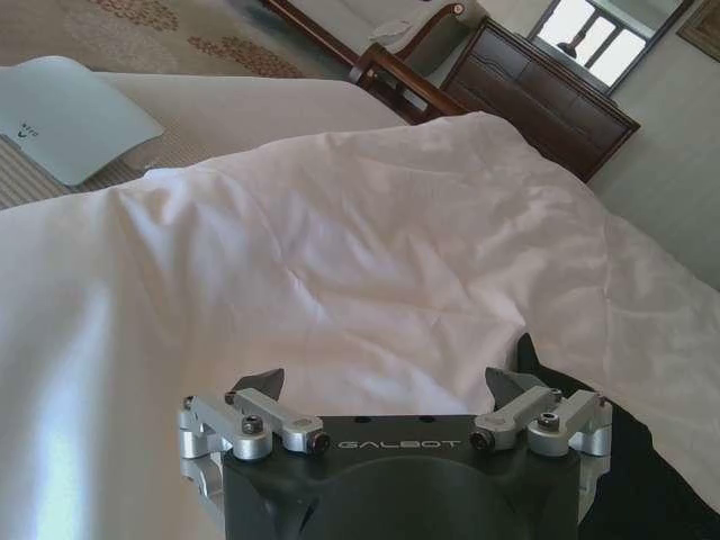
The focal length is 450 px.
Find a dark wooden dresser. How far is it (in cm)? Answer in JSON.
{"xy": [503, 75], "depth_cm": 269.5}
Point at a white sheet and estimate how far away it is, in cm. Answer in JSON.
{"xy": [374, 263], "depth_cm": 43.2}
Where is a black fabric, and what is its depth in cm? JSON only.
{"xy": [644, 501], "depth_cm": 37.8}
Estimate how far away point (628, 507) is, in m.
0.361
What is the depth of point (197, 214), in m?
0.308
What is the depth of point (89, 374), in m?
0.200
